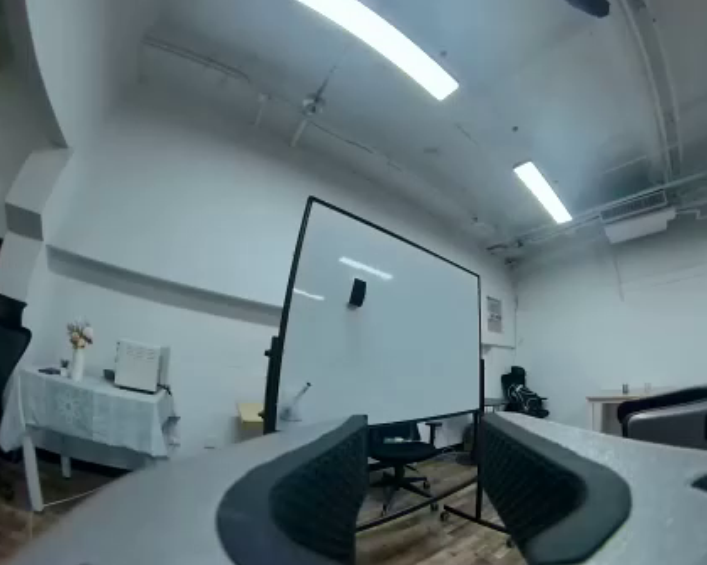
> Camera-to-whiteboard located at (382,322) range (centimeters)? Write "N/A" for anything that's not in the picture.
112 cm
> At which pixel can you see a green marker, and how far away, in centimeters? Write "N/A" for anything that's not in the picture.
N/A
